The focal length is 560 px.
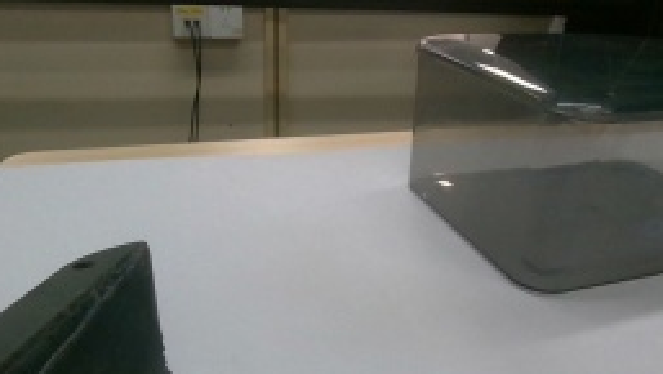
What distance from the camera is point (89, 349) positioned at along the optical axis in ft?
0.236

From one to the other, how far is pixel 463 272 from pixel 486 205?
0.040 m

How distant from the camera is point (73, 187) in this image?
14.87 inches

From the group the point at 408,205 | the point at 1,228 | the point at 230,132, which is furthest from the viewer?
the point at 230,132

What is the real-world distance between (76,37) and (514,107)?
1311 mm

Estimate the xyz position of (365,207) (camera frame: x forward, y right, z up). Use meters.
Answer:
(0.365, 0.022, -0.014)

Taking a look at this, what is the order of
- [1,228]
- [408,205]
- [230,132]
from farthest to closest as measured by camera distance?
[230,132] > [408,205] > [1,228]

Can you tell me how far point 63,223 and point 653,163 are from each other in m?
0.320

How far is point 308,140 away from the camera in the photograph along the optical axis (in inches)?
21.29

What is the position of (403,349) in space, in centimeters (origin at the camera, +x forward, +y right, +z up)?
(23.4, 3.1, -7.0)

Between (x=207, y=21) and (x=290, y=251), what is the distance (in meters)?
1.207

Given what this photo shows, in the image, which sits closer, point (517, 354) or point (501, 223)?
point (517, 354)

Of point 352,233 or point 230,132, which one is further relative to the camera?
point 230,132

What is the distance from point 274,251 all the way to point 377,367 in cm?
10.6

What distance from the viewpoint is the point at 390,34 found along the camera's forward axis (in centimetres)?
161.9

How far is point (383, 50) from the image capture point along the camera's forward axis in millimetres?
1631

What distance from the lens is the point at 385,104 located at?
170.6 cm

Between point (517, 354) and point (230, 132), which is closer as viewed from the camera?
point (517, 354)

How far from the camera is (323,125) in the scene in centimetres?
167.3

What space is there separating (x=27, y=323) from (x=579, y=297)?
0.872ft

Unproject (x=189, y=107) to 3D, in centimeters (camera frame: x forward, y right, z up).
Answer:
(148.7, -36.4, 20.4)

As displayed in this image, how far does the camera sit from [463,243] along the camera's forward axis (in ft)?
1.064

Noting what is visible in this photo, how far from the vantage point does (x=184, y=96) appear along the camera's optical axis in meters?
1.475
